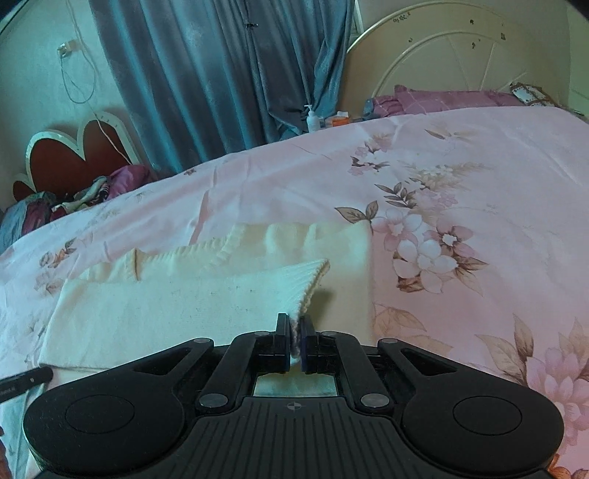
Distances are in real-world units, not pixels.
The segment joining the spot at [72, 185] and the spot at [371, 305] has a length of 208 centimetres.
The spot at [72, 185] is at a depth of 143 centimetres.
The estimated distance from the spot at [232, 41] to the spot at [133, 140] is 82 centimetres.
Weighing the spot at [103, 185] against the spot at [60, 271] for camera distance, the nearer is the spot at [60, 271].
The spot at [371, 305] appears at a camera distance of 20 centimetres.
